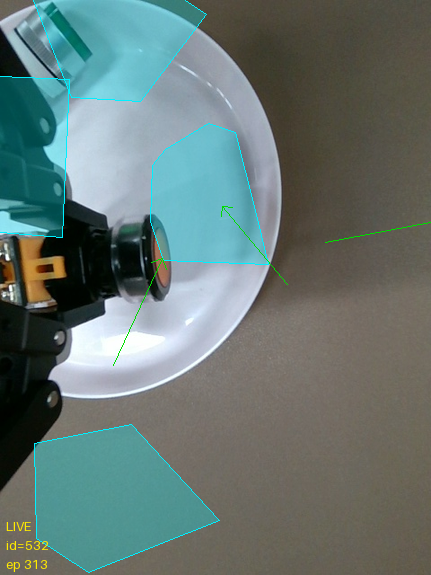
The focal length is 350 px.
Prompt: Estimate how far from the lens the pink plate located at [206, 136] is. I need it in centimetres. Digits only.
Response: 16.8

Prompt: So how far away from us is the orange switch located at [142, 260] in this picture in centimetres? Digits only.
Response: 13.2

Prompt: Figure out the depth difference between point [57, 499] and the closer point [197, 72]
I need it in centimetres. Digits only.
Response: 3.1

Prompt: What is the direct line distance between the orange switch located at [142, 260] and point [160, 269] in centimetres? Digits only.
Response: 1.5

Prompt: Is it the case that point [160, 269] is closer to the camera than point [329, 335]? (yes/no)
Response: yes

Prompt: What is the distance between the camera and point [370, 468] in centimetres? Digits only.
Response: 17.0

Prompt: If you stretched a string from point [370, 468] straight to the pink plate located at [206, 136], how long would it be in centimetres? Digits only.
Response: 18.2

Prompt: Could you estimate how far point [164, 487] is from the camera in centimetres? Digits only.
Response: 18.4

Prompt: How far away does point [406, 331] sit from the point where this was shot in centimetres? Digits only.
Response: 16.4

